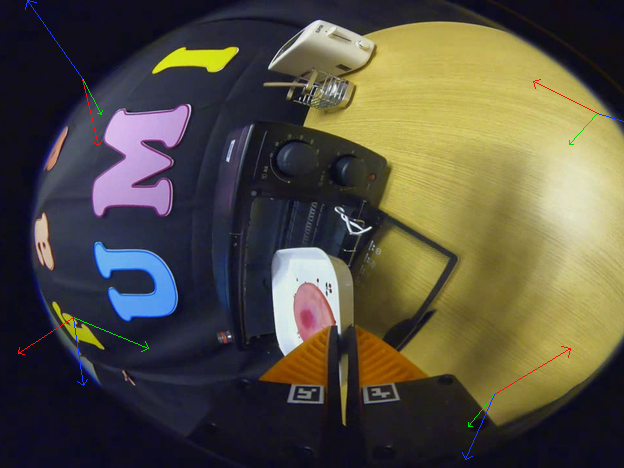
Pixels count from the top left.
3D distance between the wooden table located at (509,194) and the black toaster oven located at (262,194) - 244 millimeters
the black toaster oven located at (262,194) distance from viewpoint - 183 millimeters
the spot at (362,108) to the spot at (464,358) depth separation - 155 millimeters
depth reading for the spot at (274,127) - 158 millimeters
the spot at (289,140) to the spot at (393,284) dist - 227 millimeters
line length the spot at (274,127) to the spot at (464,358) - 346 millimeters
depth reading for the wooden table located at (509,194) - 135 millimeters
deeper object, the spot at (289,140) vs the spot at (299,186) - The spot at (299,186)
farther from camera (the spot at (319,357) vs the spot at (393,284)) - The spot at (393,284)
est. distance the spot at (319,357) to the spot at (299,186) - 163 millimeters
